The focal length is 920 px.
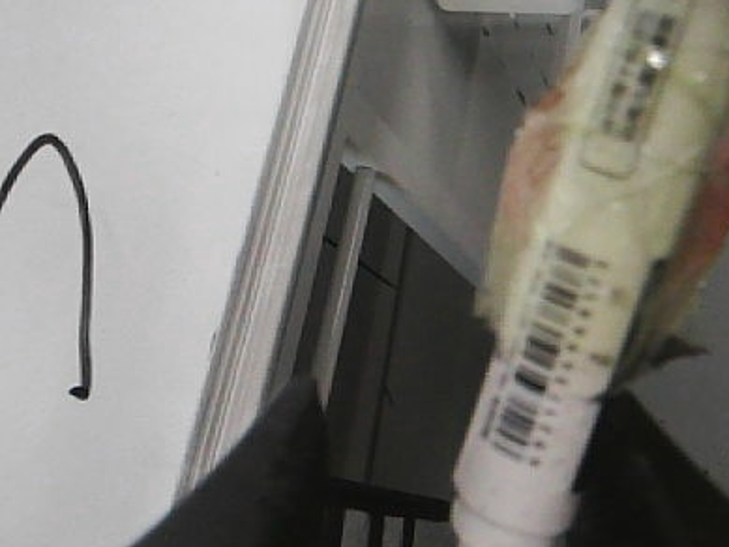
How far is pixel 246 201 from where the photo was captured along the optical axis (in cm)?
29.1

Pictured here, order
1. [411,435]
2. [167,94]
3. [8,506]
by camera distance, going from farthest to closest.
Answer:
[411,435], [167,94], [8,506]

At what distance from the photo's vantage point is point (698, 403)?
102.3 cm

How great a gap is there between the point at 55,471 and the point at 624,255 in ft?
0.667

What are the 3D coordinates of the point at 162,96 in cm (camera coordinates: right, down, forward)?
(-6.0, -5.3, 27.9)

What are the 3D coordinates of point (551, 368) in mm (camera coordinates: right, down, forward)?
(20, 10, 96)

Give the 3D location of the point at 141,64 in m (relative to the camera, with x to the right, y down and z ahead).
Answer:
(-0.066, -0.062, 0.276)

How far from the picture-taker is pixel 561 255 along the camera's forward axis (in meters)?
0.093

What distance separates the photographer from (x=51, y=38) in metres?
0.263

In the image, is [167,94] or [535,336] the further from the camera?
[167,94]

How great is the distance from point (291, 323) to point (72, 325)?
0.070m

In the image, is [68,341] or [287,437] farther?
[68,341]

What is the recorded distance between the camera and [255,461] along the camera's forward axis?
9.4 cm

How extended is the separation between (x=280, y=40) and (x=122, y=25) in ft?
0.168

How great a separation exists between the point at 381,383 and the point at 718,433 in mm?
400

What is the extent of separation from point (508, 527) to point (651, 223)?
3.6 centimetres

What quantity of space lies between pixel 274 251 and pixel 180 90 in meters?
0.057

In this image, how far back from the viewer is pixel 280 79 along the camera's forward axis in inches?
11.85

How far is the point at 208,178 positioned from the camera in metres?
0.285

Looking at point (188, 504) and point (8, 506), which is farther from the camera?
point (8, 506)

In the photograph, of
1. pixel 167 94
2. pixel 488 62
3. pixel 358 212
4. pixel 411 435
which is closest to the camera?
pixel 167 94

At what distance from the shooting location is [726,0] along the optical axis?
82 millimetres

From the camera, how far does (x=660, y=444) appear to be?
9.7 centimetres
